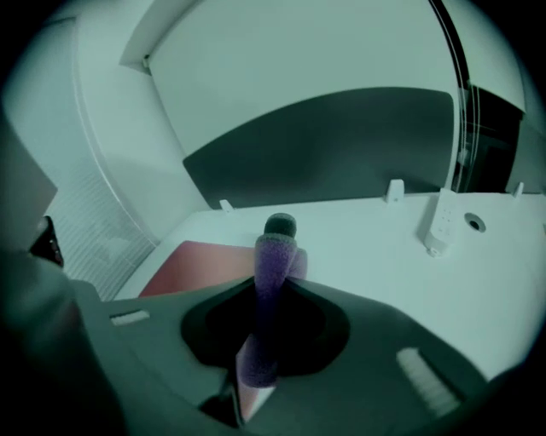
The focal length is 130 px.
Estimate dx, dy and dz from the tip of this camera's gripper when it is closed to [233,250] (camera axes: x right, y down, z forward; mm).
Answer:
(-88, 36, 202)

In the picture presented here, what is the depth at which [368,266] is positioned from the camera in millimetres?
177

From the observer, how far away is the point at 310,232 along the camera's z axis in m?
0.278

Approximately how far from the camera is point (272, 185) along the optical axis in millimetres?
361

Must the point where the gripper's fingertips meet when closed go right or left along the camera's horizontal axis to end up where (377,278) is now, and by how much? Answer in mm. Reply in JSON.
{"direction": "right", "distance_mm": 172}

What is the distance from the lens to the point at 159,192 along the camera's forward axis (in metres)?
0.524

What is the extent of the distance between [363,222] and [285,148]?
24.3 cm

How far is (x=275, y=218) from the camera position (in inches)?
4.20

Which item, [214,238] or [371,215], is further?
[214,238]

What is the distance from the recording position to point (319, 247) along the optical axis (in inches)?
9.55

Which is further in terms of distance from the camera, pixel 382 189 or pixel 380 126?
pixel 382 189

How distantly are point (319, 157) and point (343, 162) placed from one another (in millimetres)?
55

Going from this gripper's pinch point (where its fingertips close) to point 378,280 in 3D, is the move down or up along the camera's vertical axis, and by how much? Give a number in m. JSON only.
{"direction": "down", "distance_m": 0.049}

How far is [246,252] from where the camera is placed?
289 millimetres

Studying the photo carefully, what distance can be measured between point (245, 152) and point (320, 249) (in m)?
0.297

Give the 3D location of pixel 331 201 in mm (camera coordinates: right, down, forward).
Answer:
(162, -38, 331)

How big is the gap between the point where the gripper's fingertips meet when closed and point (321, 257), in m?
0.156

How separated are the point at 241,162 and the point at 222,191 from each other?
5.74 inches

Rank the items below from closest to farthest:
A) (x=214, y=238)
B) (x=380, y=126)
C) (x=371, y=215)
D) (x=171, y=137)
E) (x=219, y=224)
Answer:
(x=380, y=126), (x=371, y=215), (x=214, y=238), (x=219, y=224), (x=171, y=137)

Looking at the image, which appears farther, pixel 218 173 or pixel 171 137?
pixel 171 137

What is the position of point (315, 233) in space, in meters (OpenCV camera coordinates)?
(0.095, 0.040, 0.272)

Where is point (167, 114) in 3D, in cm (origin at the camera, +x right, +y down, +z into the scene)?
(-55.4, -53.9, 46.8)

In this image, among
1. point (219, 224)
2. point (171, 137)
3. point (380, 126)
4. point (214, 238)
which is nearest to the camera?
point (380, 126)

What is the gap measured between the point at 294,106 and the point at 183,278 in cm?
48.1

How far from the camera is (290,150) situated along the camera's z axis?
0.924 feet

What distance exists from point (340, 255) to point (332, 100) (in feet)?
0.966

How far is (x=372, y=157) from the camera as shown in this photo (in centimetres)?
22.5
